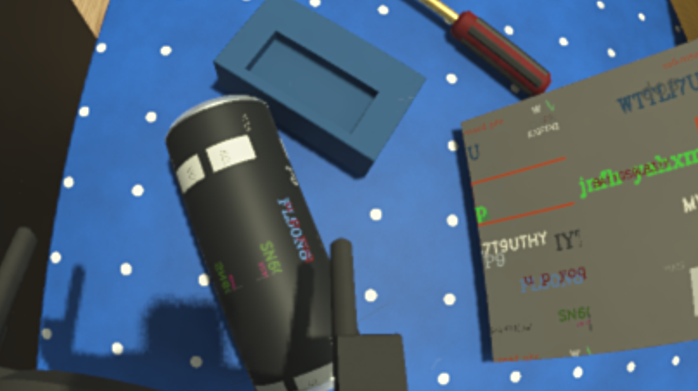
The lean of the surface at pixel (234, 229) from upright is 73 deg.
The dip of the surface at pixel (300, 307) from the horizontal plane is 13 deg.
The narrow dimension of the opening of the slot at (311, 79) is 0.03 m.
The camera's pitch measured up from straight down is 14 deg.
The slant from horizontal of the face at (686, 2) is 90 deg.
